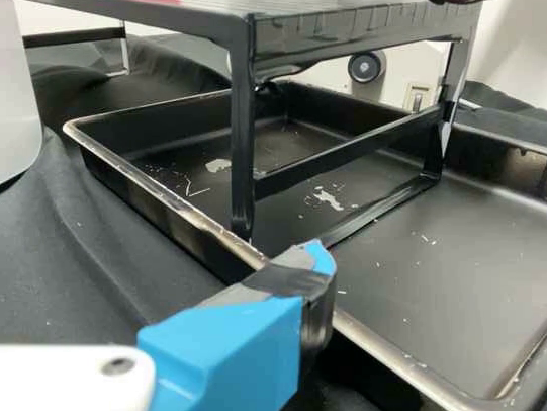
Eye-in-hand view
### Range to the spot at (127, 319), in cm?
Approx. 24.3 centimetres

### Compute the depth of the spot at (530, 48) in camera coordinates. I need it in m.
Approx. 0.629 metres

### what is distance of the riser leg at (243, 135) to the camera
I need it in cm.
Approx. 22.3 centimetres

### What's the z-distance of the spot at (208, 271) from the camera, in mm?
Approx. 293 millimetres

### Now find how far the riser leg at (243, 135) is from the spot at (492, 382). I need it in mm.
Approx. 173 millimetres

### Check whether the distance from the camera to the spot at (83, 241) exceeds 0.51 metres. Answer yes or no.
No

